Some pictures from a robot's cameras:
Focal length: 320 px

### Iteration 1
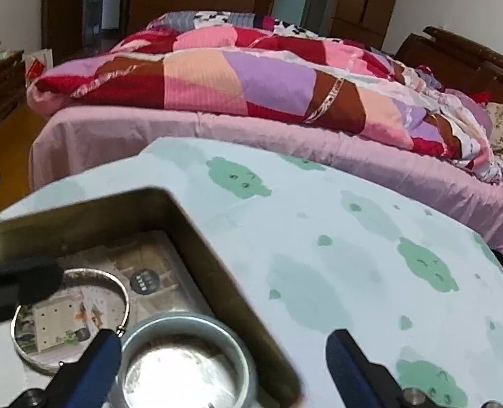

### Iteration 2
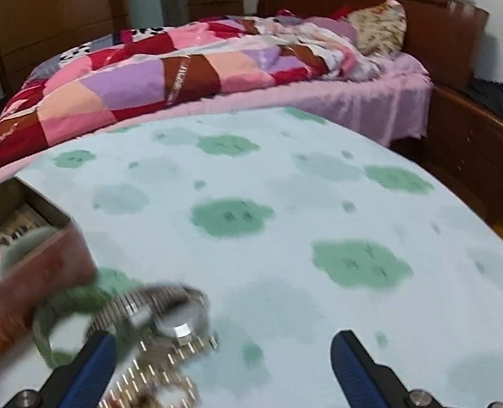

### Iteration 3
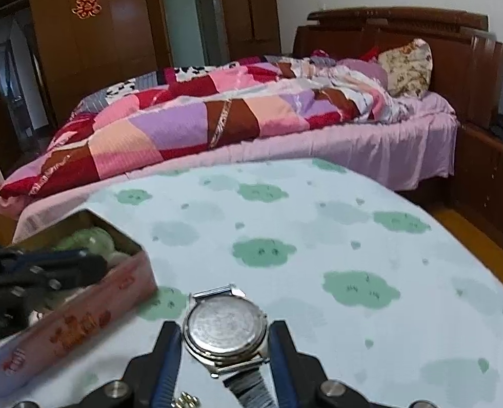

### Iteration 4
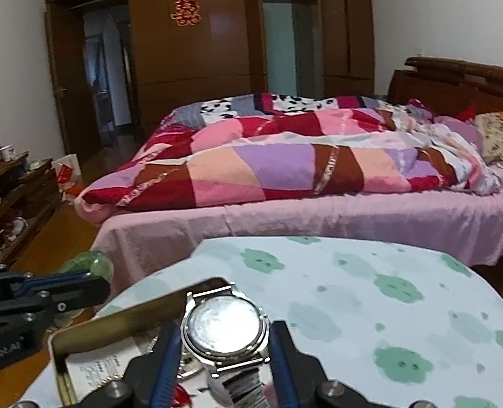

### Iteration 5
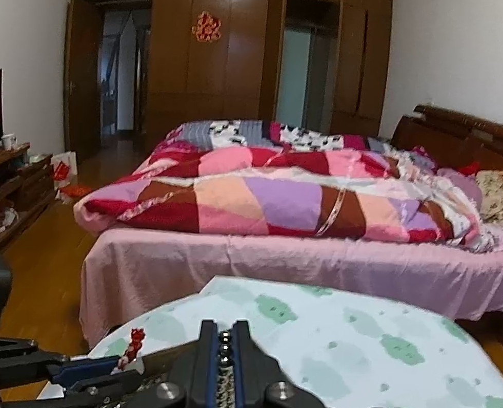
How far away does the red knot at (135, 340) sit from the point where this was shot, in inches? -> I'd say 7.8 inches.
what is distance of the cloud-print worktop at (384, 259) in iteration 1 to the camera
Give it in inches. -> The depth is 9.5 inches.
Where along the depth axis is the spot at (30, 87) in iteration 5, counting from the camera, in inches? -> 81.6 inches.
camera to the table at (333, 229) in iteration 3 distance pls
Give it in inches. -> Roughly 13.3 inches from the viewpoint.
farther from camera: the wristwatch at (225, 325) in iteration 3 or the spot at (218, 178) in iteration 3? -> The farther one is the spot at (218, 178) in iteration 3.
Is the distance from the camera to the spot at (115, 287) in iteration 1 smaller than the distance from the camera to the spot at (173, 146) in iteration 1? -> Yep
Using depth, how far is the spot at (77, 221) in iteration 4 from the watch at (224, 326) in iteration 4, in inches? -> Roughly 85.3 inches in a straight line.
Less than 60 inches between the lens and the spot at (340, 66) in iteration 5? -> Nope
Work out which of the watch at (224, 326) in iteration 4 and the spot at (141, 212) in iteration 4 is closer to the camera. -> The watch at (224, 326) in iteration 4 is nearer the lens.
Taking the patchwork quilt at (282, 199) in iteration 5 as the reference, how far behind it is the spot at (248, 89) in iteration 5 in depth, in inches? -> 86.3 inches behind.
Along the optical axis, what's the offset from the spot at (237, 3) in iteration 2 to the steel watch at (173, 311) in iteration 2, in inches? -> That's about -113.0 inches.
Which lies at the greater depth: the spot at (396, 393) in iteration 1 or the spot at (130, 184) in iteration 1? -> That would be the spot at (130, 184) in iteration 1.
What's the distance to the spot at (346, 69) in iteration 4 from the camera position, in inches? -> It's roughly 124.9 inches from the lens.
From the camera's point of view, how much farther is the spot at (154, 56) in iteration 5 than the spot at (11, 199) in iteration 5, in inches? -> Roughly 52.6 inches farther from the camera.
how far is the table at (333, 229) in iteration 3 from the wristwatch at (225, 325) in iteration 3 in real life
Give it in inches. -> roughly 9.6 inches
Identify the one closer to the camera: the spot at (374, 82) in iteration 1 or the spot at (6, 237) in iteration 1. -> It's the spot at (6, 237) in iteration 1.
